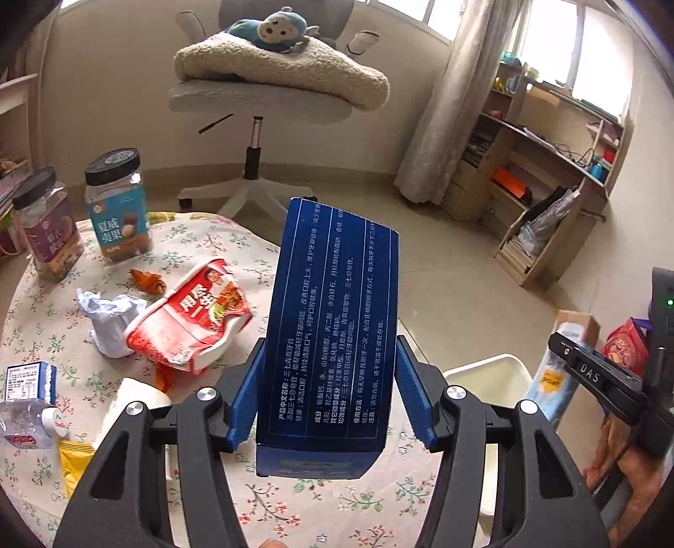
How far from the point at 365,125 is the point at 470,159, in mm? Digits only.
665
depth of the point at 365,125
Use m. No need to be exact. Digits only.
1.23
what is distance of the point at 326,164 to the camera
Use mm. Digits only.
1324
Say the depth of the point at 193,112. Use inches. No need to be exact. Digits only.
18
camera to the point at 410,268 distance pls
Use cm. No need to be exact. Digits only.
96
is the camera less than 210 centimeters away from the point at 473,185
Yes
